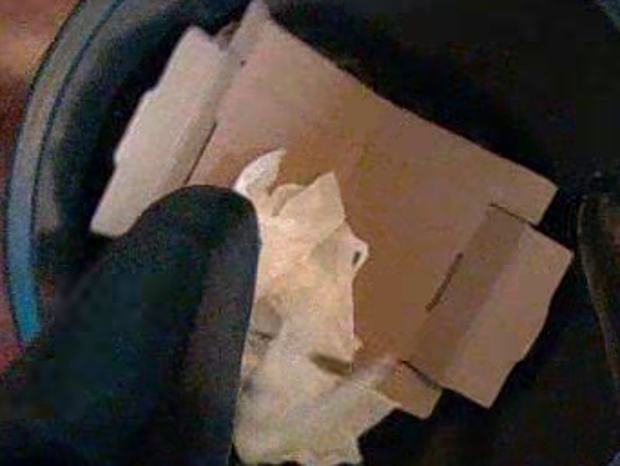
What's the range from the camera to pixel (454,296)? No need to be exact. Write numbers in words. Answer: thirty-nine centimetres
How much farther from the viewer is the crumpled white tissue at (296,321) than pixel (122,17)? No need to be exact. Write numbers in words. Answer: eleven centimetres
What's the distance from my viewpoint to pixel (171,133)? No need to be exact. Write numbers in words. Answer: thirty-two centimetres
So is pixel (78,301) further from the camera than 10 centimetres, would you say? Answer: no
